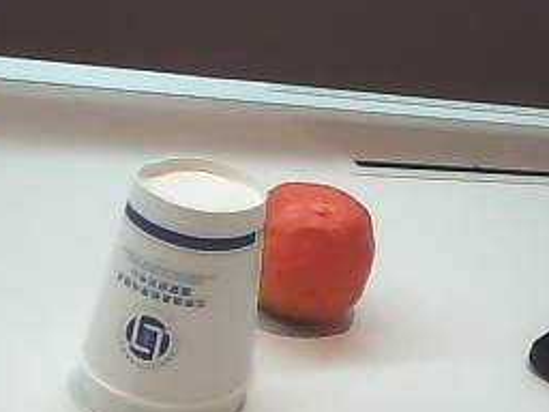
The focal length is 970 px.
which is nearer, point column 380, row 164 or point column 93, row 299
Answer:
I'd say point column 93, row 299.
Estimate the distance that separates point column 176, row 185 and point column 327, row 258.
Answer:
I'd say 11.5 cm.
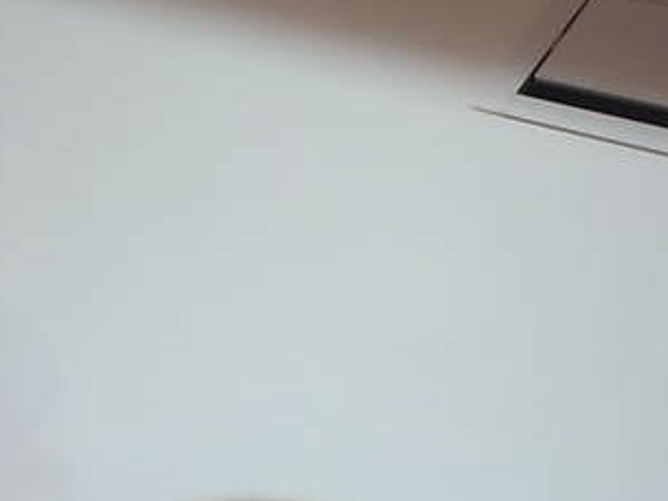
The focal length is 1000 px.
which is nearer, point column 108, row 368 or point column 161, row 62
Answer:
I'd say point column 108, row 368.
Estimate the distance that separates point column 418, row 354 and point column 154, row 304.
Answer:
I'd say 7.2 cm.
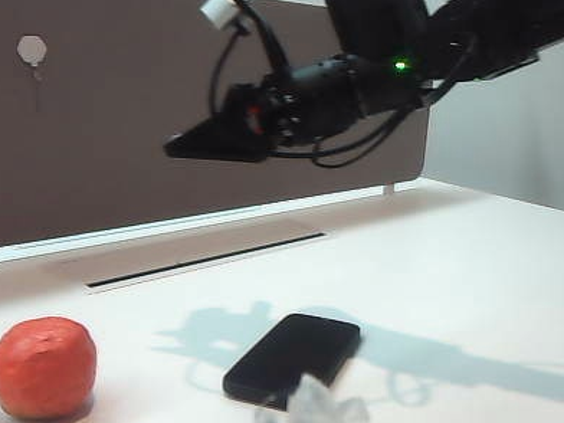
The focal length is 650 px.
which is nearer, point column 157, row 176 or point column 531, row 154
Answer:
I'd say point column 157, row 176.
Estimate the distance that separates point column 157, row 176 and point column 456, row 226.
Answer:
I'd say 49.1 cm.
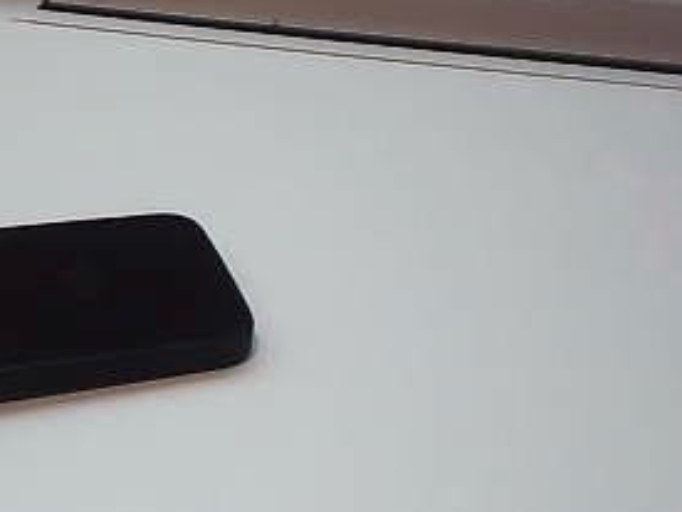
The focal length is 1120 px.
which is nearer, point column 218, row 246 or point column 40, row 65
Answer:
I'd say point column 218, row 246.
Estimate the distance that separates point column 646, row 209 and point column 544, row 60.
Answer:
I'd say 14.9 cm.
